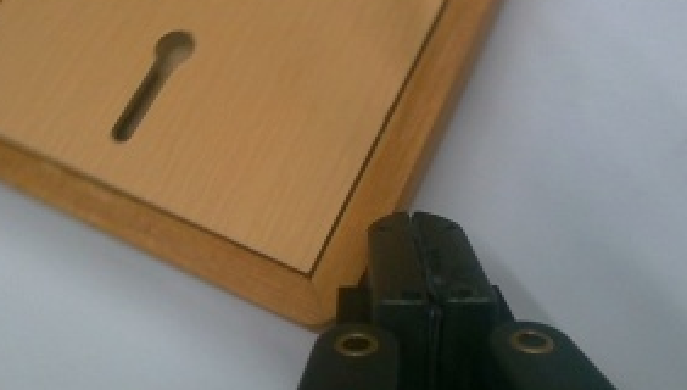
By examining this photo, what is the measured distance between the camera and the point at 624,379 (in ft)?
0.356

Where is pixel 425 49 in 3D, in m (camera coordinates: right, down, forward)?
(0.020, -0.036, 0.132)

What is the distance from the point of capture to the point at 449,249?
92 mm

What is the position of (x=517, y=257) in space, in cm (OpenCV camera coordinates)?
(4.0, 1.4, 12.0)

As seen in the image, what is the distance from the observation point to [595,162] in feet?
0.409

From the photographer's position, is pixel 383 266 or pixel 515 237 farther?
pixel 515 237

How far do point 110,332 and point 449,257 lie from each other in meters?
0.085

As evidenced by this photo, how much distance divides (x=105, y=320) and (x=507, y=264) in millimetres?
96

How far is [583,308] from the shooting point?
0.114 meters

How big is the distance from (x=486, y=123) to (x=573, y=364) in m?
0.078

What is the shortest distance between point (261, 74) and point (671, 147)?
101 mm

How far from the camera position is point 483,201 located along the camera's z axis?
0.125m

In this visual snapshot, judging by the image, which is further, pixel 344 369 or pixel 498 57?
pixel 498 57

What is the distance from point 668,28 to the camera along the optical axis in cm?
13.5

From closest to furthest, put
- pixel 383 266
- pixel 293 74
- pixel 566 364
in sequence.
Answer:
pixel 566 364 < pixel 383 266 < pixel 293 74

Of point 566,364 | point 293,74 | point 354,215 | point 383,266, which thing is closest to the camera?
point 566,364

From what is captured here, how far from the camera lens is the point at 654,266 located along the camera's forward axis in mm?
115

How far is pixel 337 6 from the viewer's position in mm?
142

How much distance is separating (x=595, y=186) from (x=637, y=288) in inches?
0.99

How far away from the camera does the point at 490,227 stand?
123 millimetres

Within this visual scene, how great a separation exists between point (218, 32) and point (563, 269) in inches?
4.14

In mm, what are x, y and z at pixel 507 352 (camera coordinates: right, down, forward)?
(22, 21, 68)

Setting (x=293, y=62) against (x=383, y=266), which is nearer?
(x=383, y=266)
